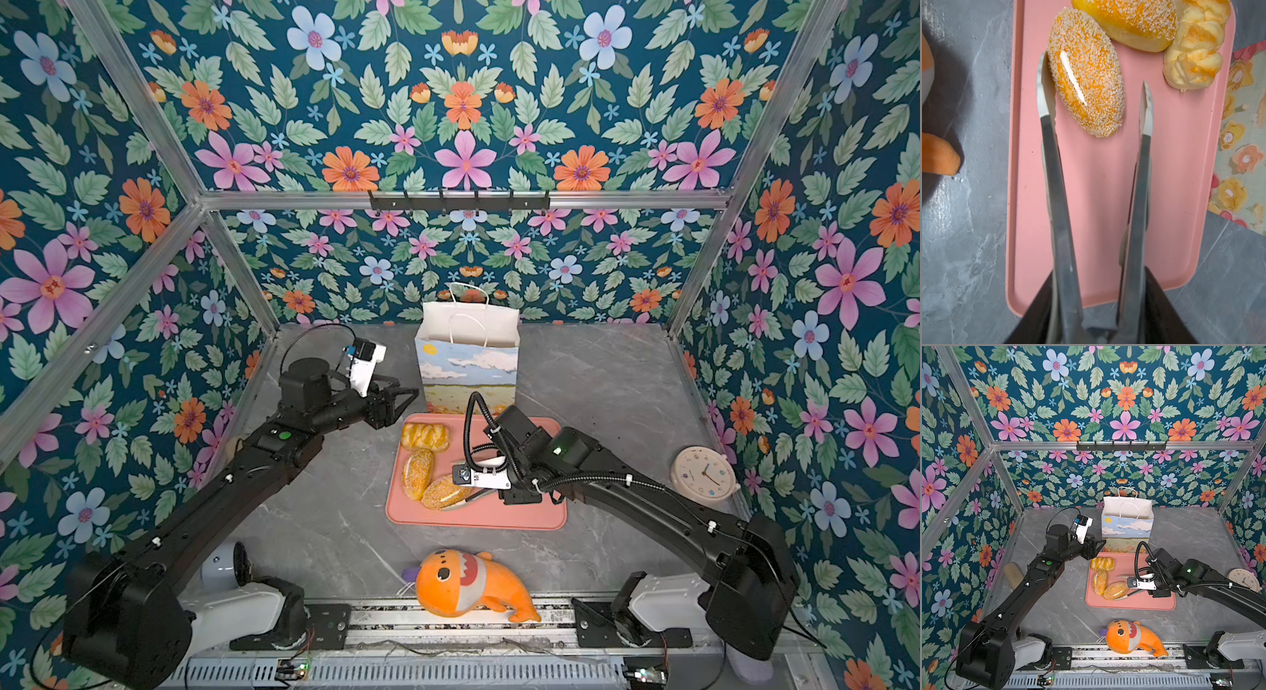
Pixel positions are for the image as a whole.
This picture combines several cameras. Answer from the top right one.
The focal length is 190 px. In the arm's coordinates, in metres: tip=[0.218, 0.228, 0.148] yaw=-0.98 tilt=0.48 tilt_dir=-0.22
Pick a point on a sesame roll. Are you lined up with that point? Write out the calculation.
Sesame roll: pixel (1086, 89)
Going straight down, the gripper lands at: (1055, 195)
Offset right in the picture ≈ 0.021 m
Offset up in the picture ≈ 0.100 m
Picture right, in the arm's axes = (cos(yaw), sin(yaw)) = (cos(-0.98), sin(-0.98)) = (0.557, -0.830)
Picture up, in the arm's axes = (-sin(yaw), cos(yaw)) = (0.830, 0.557)
Move = offset right × picture right + offset up × picture up = 0.021 × (0.557, -0.830) + 0.100 × (0.830, 0.557) = (0.095, 0.038) m
New position = tip + move = (0.218, 0.228) + (0.095, 0.038) = (0.313, 0.266) m
Distance to move = √(0.095² + 0.038²) = 0.102 m
Lined up (within 0.02 m)? 0.102 ≥ 0.02, so no
